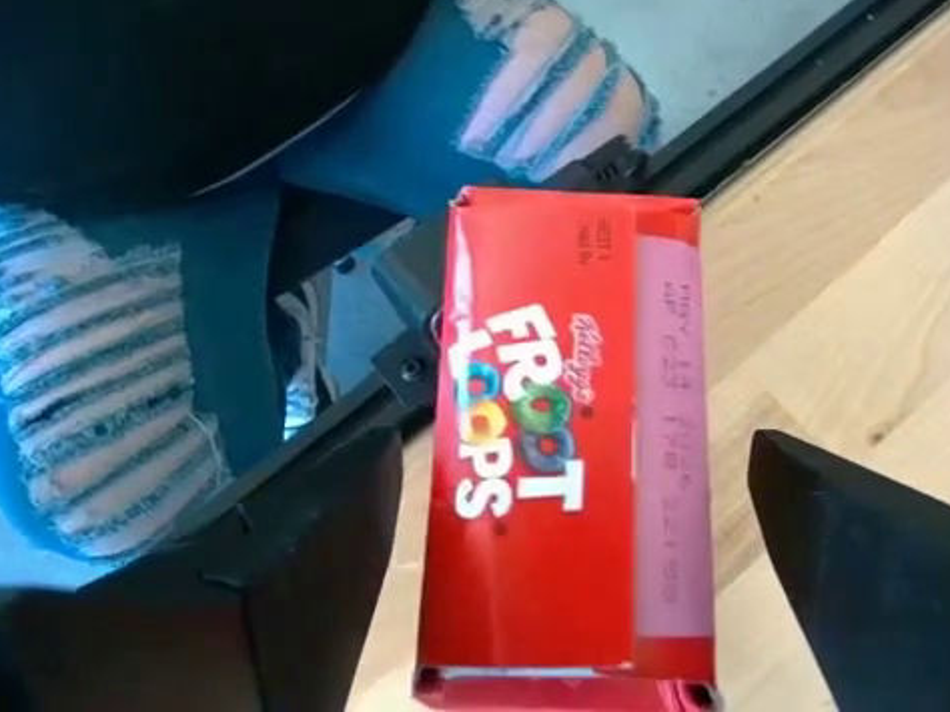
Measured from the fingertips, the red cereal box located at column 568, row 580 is 1.2 inches away.
